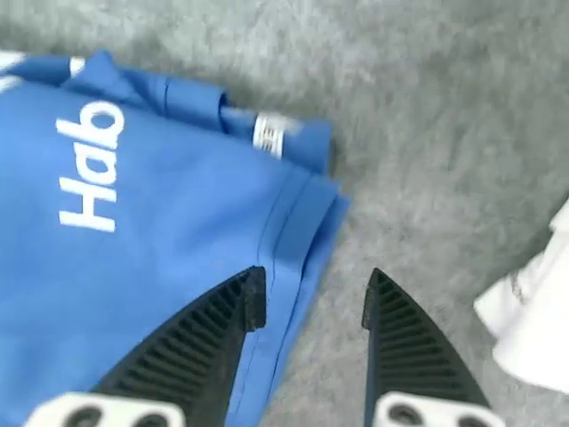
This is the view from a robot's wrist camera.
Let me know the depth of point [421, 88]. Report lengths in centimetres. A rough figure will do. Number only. 16
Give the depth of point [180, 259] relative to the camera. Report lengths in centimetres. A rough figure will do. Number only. 17
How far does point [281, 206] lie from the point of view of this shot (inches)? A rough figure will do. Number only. 6
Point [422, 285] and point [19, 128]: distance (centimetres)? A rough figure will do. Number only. 17
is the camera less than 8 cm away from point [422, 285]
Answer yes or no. No
